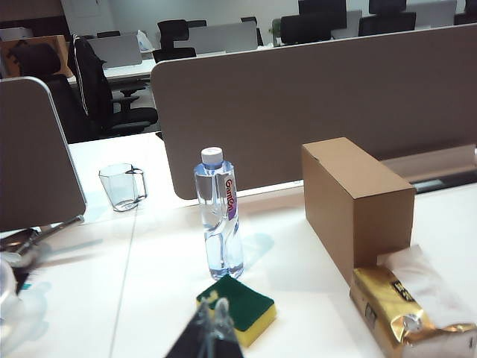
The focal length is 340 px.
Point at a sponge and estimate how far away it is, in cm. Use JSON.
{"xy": [252, 311], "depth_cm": 48.6}
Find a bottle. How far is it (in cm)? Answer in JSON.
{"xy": [214, 177], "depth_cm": 50.6}
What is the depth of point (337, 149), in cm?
62.8
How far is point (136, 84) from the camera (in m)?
3.52
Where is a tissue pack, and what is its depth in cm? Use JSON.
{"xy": [403, 330], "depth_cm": 40.3}
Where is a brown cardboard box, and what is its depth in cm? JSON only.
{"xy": [358, 203], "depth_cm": 46.8}
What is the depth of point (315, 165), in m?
0.60
